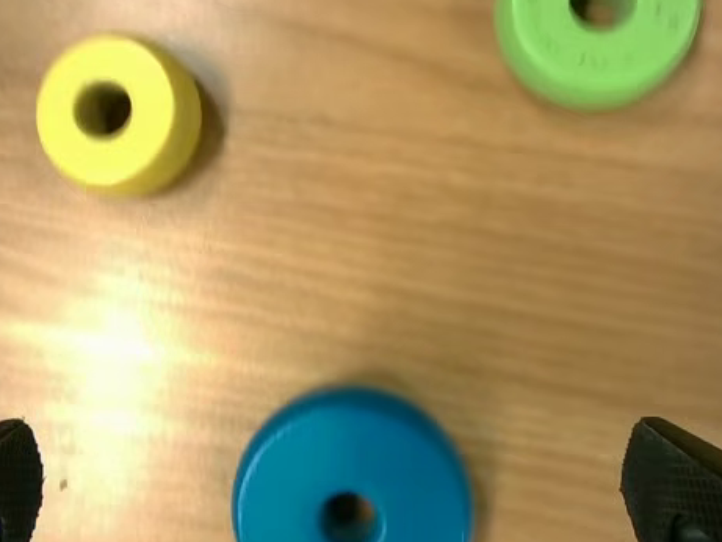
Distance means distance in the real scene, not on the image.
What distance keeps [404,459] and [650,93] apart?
126mm

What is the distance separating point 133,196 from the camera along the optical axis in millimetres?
189

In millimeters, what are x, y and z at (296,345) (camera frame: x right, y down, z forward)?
(-20, 22, 187)

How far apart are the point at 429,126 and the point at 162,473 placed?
0.445 ft

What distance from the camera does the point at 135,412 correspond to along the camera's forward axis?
0.190 m

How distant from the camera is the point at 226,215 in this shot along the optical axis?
0.615 ft

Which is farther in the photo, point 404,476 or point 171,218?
point 171,218

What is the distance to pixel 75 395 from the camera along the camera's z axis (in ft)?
0.629

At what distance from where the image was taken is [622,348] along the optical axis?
0.592 feet

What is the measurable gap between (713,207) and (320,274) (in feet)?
0.378

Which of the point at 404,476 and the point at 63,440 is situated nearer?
the point at 404,476

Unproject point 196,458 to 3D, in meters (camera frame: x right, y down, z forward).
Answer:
(-0.051, 0.058, 0.190)

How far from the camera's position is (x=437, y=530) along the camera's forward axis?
0.165 metres

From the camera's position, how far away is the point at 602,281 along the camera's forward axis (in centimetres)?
18.0

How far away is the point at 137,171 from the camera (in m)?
0.168

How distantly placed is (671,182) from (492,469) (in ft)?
0.322

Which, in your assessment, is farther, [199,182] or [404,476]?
[199,182]
